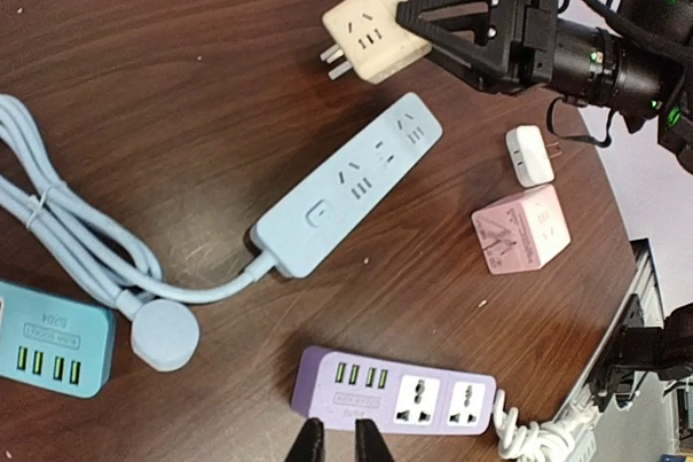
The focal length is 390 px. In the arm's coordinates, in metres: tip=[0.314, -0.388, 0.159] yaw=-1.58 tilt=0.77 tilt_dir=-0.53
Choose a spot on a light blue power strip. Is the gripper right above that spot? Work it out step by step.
Light blue power strip: at (24, 335)
Spot straight below the gripper: (234, 367)
Gap right in the image ~ -0.122 m
Gap up in the image ~ 0.013 m
Image right, in the arm's axes = (cos(yaw), sin(yaw)) = (cos(-1.58), sin(-1.58)) = (-0.009, -1.000)
Image up, in the arm's axes = (-sin(yaw), cos(yaw)) = (1.000, -0.009)
Move = gap right * image right + gap up * image up = -0.122 * (-0.009, -1.000) + 0.013 * (1.000, -0.009) = (0.014, 0.122) m
Target = tip + move = (0.314, -0.388) + (0.014, 0.122) = (0.328, -0.266) m
Distance to move = sqrt(0.014**2 + 0.122**2) = 0.123 m
Lined up (within 0.02 m)? 0.123 >= 0.02, so no
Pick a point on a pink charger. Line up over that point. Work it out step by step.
Pink charger: at (521, 228)
Spot straight below the gripper: (234, 367)
Gap right in the image ~ 0.210 m
Gap up in the image ~ 0.101 m
Image right, in the arm's axes = (cos(yaw), sin(yaw)) = (cos(-1.58), sin(-1.58)) = (-0.009, -1.000)
Image up, in the arm's axes = (-sin(yaw), cos(yaw)) = (1.000, -0.009)
Move = gap right * image right + gap up * image up = 0.210 * (-0.009, -1.000) + 0.101 * (1.000, -0.009) = (0.099, -0.211) m
Target = tip + move = (0.314, -0.388) + (0.099, -0.211) = (0.413, -0.599) m
Distance to move = sqrt(0.099**2 + (-0.211)**2) = 0.233 m
Lined up to begin with (within 0.02 m)? 0.233 >= 0.02, so no
